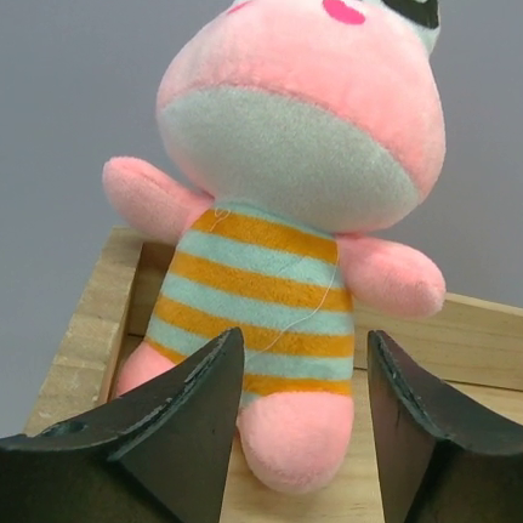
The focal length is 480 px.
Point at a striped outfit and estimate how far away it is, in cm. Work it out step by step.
Position in the image: (248, 268)
Edges: (165, 277), (353, 343)
Apparent size = sqrt((353 - 165)^2 + (343 - 277)^2) = 199 px
Real size ≈ 7.7 cm
Depth = focal length * real size / apparent size = 480 * 7.7 / 199 = 18.6 cm
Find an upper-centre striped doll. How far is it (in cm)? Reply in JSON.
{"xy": [302, 117], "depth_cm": 15.5}
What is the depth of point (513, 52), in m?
0.344
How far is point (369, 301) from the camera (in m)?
0.182
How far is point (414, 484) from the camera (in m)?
0.076
